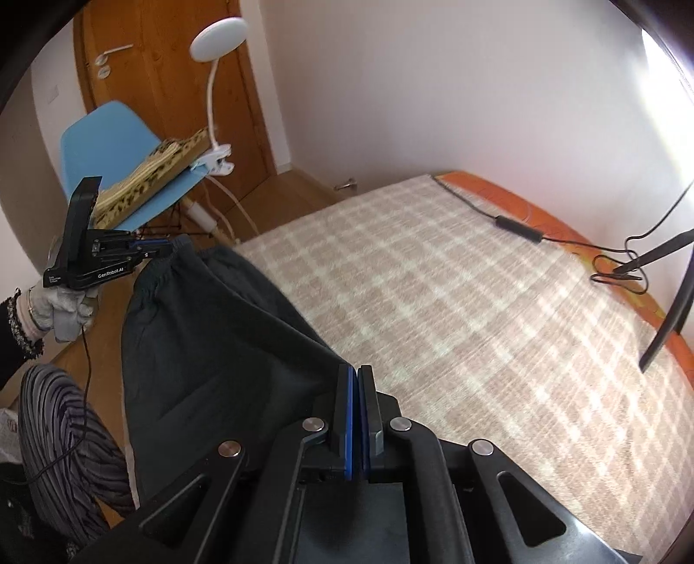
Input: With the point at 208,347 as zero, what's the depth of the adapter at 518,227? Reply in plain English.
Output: Depth difference is 8.2cm.
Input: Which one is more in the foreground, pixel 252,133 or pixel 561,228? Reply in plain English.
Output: Pretty sure it's pixel 561,228.
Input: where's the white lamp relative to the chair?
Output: The white lamp is at the right side of the blue chair, sticking up above it.
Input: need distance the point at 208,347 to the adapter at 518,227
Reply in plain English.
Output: Around 36.4cm.
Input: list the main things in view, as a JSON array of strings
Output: ["dark garment", "checkered cloth", "blue chair", "white lamp", "wooden door", "black cable", "gloved hand", "black grippers"]
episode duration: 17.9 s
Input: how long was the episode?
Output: The episode lasted 17.9 s.
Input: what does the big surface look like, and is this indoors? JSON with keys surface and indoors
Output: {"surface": "beige and white checkered cloth with an orange edge", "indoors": true}
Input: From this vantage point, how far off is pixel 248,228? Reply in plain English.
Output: Roughly 98.7cm.
